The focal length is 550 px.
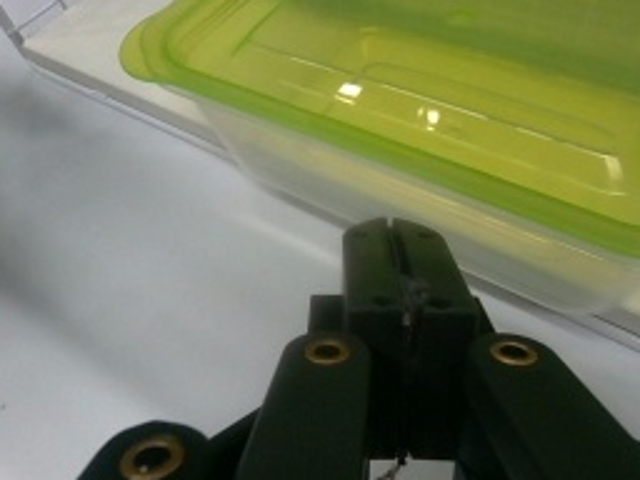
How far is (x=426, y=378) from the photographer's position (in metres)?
0.08

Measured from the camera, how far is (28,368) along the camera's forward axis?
0.17 meters

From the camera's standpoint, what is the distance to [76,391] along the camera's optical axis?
0.531 feet

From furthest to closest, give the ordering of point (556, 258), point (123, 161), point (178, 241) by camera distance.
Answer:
point (123, 161), point (178, 241), point (556, 258)

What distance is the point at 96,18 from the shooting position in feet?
0.84

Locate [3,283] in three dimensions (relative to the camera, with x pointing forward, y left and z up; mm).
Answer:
(189, 109, -15)

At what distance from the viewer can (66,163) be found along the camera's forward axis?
221mm

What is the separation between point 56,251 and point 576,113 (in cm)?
18.5

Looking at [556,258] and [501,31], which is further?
[501,31]

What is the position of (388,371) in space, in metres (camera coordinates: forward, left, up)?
(0.077, -0.010, -0.019)

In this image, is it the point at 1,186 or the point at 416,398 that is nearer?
the point at 416,398

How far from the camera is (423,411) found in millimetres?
78

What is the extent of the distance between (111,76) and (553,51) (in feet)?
0.57

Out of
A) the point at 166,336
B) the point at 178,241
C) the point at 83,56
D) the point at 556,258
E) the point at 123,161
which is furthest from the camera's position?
the point at 83,56

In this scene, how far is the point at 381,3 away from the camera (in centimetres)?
20.9

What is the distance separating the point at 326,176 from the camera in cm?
16.9

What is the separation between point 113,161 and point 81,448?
112 millimetres

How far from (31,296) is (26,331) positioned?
0.53 inches

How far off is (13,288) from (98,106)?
0.09m

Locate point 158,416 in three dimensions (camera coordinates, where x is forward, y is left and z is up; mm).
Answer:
(154, 45, -50)

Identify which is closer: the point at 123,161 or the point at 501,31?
the point at 501,31

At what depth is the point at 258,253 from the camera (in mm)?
181

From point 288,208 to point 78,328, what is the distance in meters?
0.08
